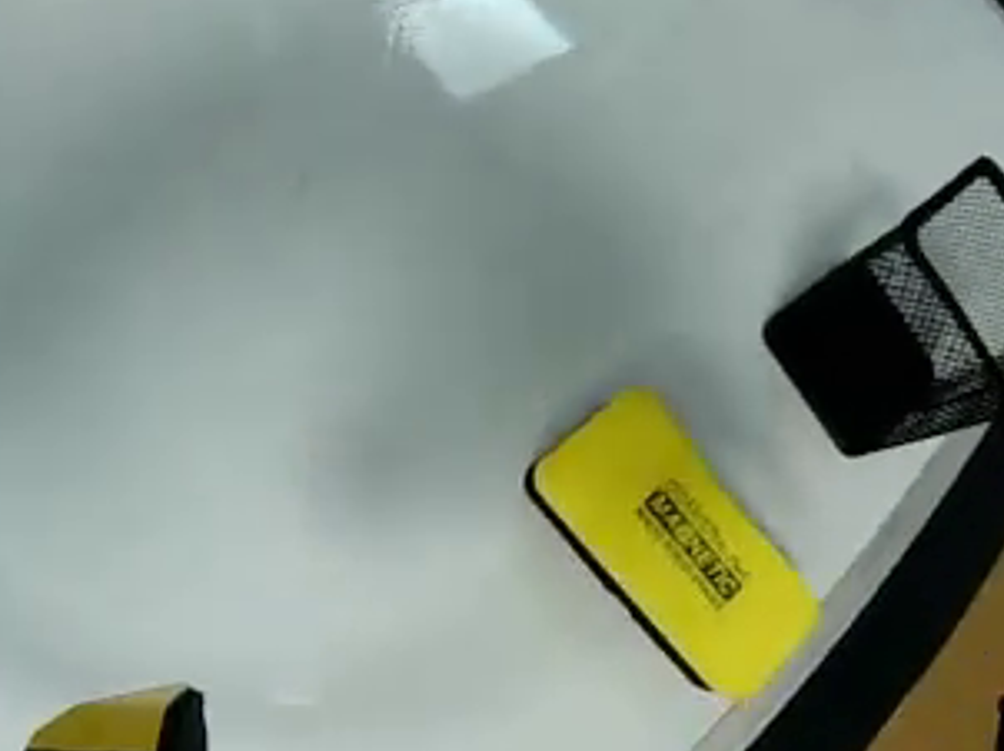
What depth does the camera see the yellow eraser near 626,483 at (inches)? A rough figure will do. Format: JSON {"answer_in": 9}
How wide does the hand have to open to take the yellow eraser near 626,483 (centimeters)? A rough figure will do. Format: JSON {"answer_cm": 5}
